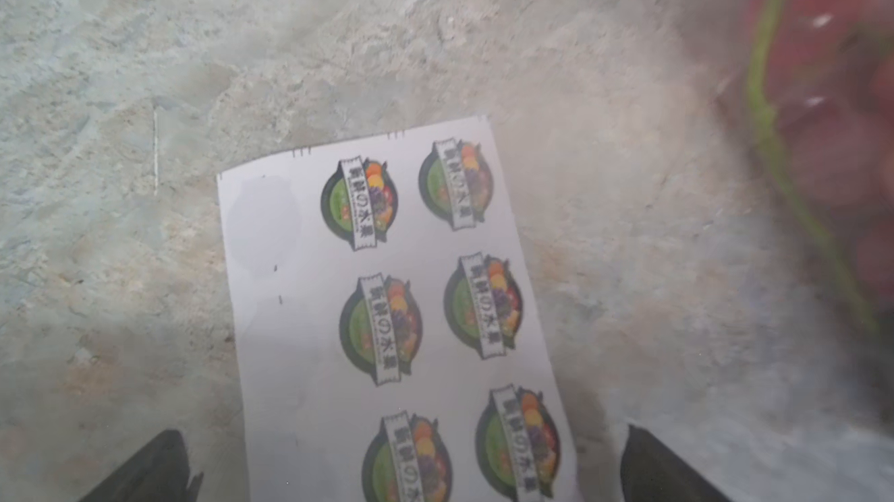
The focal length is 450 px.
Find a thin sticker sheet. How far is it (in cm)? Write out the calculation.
Location: (414, 463)
Opposite edges: (243, 397), (544, 342)
Span in the image = √((544 - 243)² + (397 - 342)²) = 306 px
Actual span ≈ 7.1 cm
Depth = focal length × actual span / span in the image = 450 × 7.1 / 306 = 10.4 cm
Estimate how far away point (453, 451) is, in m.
0.10
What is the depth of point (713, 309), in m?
0.11
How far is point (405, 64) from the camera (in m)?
0.13
